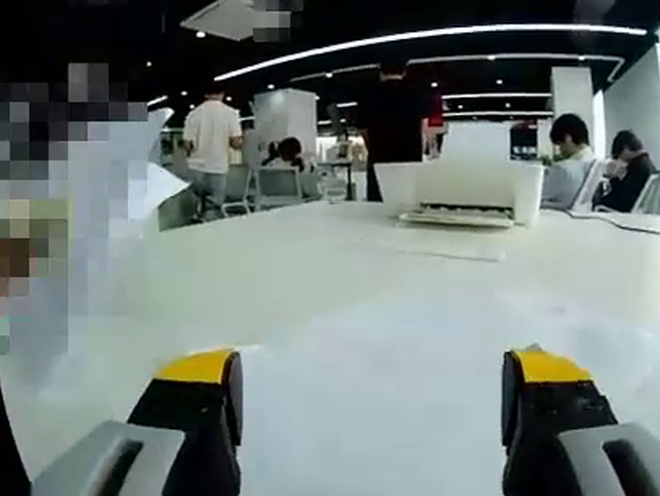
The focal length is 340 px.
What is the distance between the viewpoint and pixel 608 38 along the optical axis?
9.239 ft

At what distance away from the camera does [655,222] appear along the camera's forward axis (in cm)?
59.9

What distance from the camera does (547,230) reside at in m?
0.64

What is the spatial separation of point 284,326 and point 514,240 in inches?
19.04

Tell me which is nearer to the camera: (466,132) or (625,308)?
(625,308)

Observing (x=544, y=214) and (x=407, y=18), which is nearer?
(x=544, y=214)

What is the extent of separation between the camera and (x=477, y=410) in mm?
180

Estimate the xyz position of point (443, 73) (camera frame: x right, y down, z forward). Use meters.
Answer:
(1.928, -2.996, 5.114)

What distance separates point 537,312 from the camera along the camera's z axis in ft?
0.98

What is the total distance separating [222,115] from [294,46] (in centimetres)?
225.6

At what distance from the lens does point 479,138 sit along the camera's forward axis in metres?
0.96

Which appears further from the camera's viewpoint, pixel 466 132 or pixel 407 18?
pixel 407 18

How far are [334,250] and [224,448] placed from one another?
53.1cm

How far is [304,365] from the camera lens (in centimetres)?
25.2

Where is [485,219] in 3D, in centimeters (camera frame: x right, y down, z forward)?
(34.3, -5.7, 70.1)

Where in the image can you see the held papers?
(96,221)

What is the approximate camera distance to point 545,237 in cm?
58.4

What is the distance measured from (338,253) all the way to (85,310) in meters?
0.40
